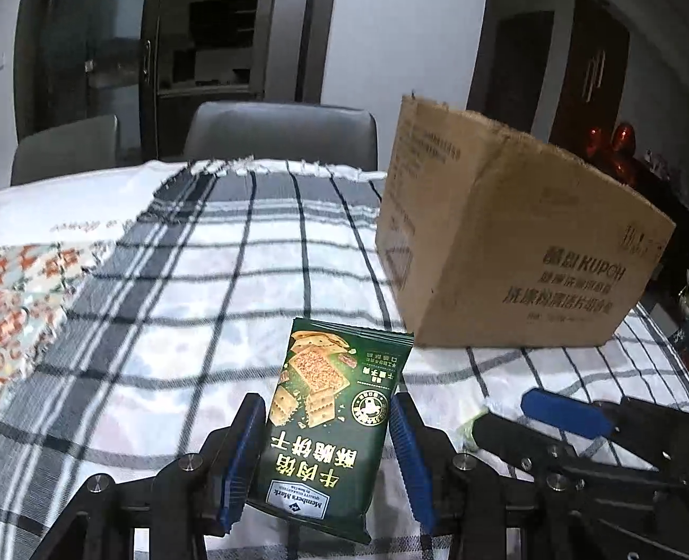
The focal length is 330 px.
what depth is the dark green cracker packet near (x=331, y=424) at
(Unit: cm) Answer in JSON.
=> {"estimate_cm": 10.8}
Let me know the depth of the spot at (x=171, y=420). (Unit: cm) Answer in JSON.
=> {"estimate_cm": 14.6}
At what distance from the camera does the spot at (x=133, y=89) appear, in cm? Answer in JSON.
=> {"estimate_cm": 201.3}
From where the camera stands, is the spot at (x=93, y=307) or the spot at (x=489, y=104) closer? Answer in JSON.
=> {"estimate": "spot at (x=93, y=307)"}
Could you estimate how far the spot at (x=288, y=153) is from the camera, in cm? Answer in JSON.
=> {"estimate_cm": 58.0}
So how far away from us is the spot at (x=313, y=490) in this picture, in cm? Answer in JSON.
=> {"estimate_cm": 9.3}
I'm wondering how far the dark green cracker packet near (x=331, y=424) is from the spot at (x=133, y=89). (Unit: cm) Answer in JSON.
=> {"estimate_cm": 312.9}
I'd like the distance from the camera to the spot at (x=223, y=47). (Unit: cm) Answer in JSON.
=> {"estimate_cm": 268.9}
